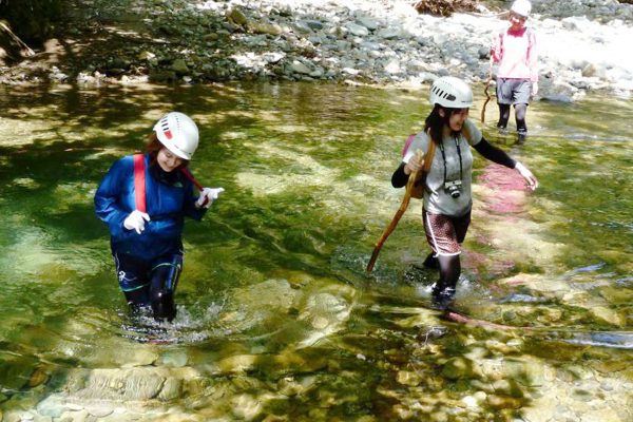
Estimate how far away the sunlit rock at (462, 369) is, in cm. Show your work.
Opposite edges: (441, 369), (475, 367)
Real size ≈ 23.0 cm
Size in the image = √((475 − 441)² + (369 − 367)²) = 34 px
Focal length ≈ 600 px
Depth = focal length × real size / size in the image = 600 × 23.0 / 34 = 405.9 cm
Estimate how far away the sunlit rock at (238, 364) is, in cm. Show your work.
Opposite edges: (218, 364), (258, 358)
Real size ≈ 27.2 cm
Size in the image = √((258 − 218)² + (364 − 358)²) = 40 px
Depth = focal length × real size / size in the image = 600 × 27.2 / 40 = 408.0 cm
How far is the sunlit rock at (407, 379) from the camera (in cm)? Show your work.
Opposite edges: (396, 377), (421, 379)
Real size ≈ 16.7 cm
Size in the image = √((421 − 396)² + (379 − 377)²) = 25 px
Depth = focal length × real size / size in the image = 600 × 16.7 / 25 = 400.8 cm
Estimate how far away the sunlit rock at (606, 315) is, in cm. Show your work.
Opposite edges: (591, 307), (623, 322)
Real size ≈ 28.2 cm
Size in the image = √((623 − 591)² + (322 − 307)²) = 35 px
Depth = focal length × real size / size in the image = 600 × 28.2 / 35 = 483.4 cm
